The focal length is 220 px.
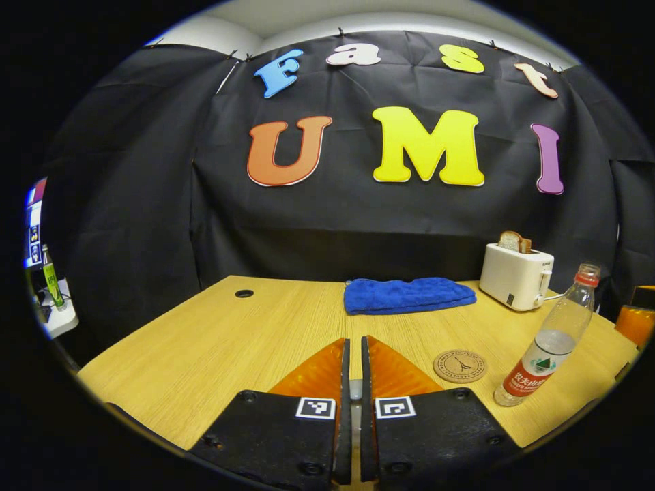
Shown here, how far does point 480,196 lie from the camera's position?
50.9cm

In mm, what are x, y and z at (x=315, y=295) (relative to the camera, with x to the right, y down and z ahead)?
(-34, 150, 563)

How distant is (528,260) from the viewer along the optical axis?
1.067 feet

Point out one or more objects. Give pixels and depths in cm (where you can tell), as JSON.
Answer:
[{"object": "bottle", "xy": [550, 341]}, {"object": "round coaster", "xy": [460, 365], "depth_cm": 23.6}]

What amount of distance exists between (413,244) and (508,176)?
0.412m

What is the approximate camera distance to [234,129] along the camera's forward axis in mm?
691

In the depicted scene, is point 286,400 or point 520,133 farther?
point 520,133

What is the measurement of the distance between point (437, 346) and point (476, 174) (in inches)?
21.59

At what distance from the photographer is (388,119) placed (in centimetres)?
56.0

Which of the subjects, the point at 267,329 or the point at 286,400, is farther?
the point at 267,329

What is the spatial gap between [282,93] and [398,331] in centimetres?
97.5

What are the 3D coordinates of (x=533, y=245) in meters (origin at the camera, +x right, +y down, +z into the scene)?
(0.674, -0.004, 0.481)

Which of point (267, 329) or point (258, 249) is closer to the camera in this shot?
point (267, 329)

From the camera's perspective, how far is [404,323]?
15.71 inches

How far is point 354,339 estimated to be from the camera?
0.352 metres

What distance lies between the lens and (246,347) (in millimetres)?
322

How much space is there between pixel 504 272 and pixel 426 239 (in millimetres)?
246

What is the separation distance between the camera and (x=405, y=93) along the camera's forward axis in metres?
0.533
